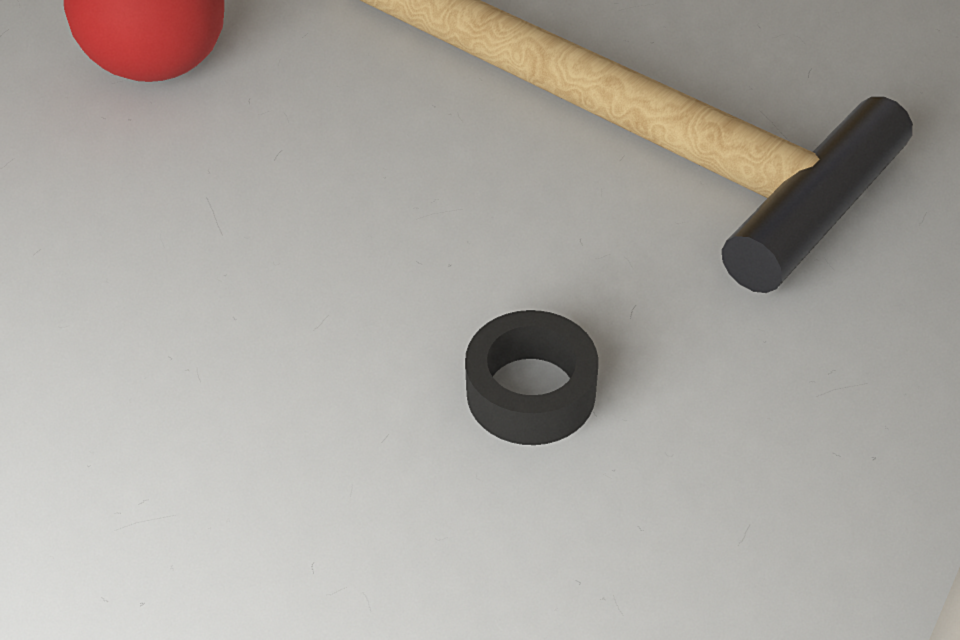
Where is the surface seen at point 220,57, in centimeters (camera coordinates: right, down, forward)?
(-12.7, -12.9, 57.2)

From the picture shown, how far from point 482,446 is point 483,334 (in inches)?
1.61

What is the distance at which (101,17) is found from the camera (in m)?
0.514

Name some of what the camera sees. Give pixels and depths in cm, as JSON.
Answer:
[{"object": "hammer", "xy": [690, 132], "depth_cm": 49.6}]

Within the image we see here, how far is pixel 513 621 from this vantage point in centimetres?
37.1

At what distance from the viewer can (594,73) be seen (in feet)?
1.702

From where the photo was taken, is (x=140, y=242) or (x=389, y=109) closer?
(x=140, y=242)

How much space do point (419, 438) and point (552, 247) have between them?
10.9 centimetres

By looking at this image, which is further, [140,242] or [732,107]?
[732,107]

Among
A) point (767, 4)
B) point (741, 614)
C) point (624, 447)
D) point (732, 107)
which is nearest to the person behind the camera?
point (741, 614)

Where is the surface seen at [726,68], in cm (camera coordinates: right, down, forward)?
(11.8, -12.0, 55.8)

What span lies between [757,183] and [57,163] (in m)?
0.307

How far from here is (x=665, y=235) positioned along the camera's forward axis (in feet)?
1.588

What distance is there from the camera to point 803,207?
1.497 ft

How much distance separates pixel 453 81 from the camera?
0.556 m

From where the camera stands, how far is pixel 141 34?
0.517 m

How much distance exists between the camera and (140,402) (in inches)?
17.00

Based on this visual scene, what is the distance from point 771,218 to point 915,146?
0.111 metres
